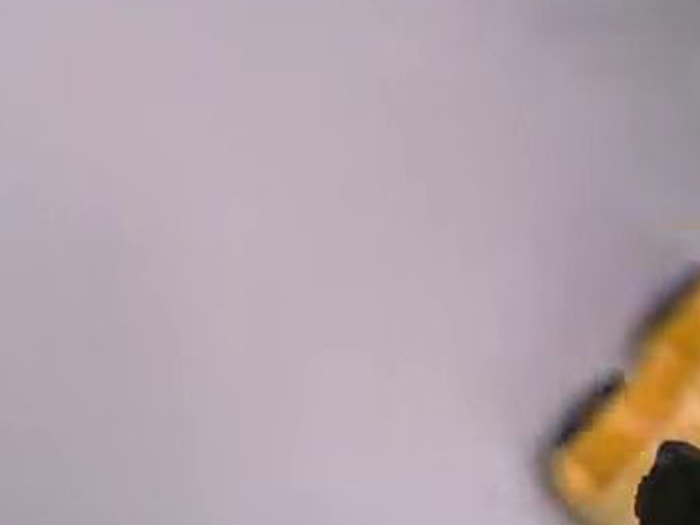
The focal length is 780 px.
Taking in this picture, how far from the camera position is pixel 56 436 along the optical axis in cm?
22.3

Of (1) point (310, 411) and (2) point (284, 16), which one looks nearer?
(1) point (310, 411)

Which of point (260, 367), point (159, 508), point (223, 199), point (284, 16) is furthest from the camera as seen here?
point (284, 16)

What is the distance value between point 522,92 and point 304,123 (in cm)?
8.3

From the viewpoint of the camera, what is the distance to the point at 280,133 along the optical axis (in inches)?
10.82

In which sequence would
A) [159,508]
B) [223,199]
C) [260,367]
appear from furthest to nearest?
[223,199] → [260,367] → [159,508]

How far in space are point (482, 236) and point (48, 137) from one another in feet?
0.51

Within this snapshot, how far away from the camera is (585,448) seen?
0.718ft

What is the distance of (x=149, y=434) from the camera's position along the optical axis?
22.7 centimetres

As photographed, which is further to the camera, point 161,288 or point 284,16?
point 284,16

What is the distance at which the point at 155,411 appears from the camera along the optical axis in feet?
0.75

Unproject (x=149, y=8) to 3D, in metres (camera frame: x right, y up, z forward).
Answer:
(-0.079, 0.100, 0.293)

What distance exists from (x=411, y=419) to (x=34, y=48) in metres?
0.19

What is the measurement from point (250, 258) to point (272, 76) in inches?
2.98

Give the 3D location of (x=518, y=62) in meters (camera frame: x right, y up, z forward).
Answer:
(0.064, 0.076, 0.299)

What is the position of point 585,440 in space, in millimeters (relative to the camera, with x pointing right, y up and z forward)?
(63, -48, 220)

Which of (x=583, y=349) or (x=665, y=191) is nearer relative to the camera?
(x=583, y=349)

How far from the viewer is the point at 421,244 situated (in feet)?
0.86

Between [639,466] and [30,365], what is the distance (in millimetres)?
173

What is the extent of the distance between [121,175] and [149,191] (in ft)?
0.04

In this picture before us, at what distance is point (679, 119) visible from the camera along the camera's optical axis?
0.29 m

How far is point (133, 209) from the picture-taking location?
0.841 feet

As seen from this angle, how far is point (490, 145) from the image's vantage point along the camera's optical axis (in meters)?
0.28
